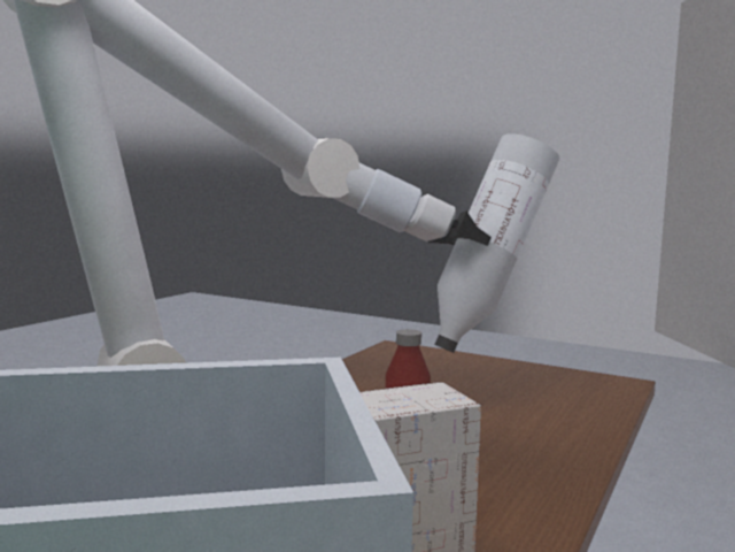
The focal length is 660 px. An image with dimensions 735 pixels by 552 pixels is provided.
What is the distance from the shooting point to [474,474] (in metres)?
0.549

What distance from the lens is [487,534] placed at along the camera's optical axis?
64.9cm

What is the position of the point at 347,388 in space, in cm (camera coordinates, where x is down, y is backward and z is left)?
(6.7, -39.2, 1.2)

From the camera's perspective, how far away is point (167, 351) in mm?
678

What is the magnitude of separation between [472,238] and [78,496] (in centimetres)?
58.1

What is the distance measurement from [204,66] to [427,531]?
0.524 metres

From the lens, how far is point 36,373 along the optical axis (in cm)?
41.3

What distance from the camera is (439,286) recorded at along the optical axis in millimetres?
917

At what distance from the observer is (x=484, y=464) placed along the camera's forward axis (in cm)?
80.8

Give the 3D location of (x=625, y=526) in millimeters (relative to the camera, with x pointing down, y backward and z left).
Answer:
(874, -2305, -903)

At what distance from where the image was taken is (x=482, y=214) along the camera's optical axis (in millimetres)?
901

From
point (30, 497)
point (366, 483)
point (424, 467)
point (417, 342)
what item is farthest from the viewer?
point (417, 342)

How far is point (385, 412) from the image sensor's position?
52.1cm

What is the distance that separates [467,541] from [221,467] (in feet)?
0.774

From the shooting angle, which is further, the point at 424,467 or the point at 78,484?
the point at 424,467

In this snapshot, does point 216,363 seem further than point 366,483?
Yes

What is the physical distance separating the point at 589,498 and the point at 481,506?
0.124 m

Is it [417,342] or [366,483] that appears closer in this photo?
[366,483]

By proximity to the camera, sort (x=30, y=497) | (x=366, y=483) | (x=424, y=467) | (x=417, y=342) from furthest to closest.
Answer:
(x=417, y=342) > (x=424, y=467) > (x=30, y=497) > (x=366, y=483)

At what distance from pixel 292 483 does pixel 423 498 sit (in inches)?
5.14

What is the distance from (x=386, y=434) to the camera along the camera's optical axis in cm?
51.1

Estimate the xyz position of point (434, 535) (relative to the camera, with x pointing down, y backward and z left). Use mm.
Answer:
(213, -542, -55)

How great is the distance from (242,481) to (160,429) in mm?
66
